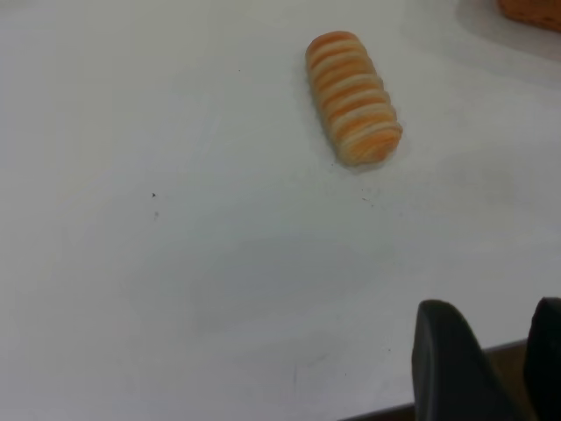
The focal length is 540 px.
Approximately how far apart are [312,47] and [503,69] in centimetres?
19.3

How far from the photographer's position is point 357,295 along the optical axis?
44.6cm

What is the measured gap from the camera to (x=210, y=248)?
0.474 meters

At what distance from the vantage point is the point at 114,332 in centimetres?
44.5

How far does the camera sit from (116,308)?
45.5 centimetres

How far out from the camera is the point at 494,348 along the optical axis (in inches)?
16.54

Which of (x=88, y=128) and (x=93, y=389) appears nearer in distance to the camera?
(x=93, y=389)

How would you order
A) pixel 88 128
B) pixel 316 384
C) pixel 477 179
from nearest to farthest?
pixel 316 384, pixel 477 179, pixel 88 128

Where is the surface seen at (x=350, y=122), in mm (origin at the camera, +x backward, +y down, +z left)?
(-477, -84, -57)

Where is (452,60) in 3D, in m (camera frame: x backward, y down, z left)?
(-0.554, -0.160, -0.170)

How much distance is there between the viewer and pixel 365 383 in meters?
0.414

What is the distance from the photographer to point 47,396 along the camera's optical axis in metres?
0.426

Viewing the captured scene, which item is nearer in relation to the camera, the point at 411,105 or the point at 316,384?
the point at 316,384

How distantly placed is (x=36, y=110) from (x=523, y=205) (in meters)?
0.484

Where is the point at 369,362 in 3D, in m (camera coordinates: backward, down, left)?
(-0.421, 0.114, -0.065)

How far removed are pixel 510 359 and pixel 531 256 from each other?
91mm

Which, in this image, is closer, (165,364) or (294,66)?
(165,364)

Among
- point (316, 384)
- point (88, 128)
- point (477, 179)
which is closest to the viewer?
point (316, 384)

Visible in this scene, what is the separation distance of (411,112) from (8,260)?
39.8 cm

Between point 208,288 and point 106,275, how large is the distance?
0.299 ft

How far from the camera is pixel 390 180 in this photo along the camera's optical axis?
1.622ft

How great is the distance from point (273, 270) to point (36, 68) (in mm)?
357

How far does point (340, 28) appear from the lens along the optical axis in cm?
58.6
